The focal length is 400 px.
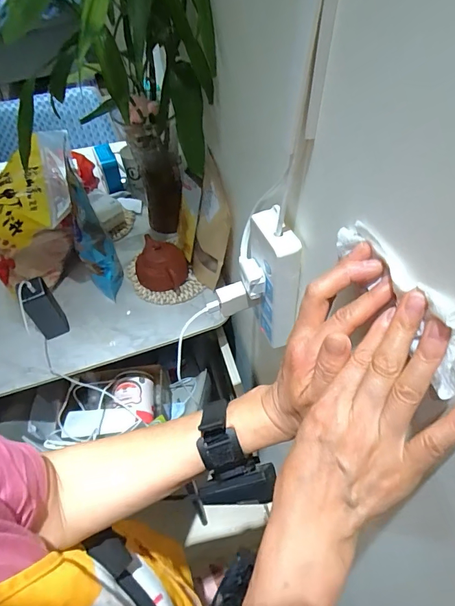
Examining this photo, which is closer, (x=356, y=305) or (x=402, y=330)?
(x=402, y=330)

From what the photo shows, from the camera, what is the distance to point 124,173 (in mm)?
1113

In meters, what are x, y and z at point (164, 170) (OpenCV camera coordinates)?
(-0.133, -0.283, 0.851)

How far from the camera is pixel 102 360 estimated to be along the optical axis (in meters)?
0.786

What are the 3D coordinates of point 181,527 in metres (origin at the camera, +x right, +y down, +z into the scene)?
(-0.144, 0.696, 1.236)

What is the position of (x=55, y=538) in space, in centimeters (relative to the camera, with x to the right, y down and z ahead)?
(-14.0, 19.2, 32.5)

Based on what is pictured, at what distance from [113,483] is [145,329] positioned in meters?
0.482

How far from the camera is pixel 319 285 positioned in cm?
29.6

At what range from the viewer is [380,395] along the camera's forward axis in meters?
0.258

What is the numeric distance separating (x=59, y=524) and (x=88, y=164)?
3.229ft

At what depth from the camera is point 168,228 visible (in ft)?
3.427

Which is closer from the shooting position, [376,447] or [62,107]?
[376,447]

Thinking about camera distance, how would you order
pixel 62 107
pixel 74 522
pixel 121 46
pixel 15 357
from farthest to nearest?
pixel 62 107
pixel 15 357
pixel 121 46
pixel 74 522

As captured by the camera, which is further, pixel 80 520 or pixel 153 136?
pixel 153 136

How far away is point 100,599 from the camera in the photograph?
10.89 inches

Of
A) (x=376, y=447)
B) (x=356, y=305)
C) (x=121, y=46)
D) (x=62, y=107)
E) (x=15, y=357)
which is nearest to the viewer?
(x=376, y=447)

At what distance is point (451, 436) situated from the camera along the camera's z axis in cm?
23.4

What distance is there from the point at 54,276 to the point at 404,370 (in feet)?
2.576

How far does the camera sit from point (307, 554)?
0.816ft

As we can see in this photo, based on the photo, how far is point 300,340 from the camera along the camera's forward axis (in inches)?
12.11

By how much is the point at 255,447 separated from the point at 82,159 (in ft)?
3.335

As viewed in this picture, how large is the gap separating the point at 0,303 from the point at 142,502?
70.6cm

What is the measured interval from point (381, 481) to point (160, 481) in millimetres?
188
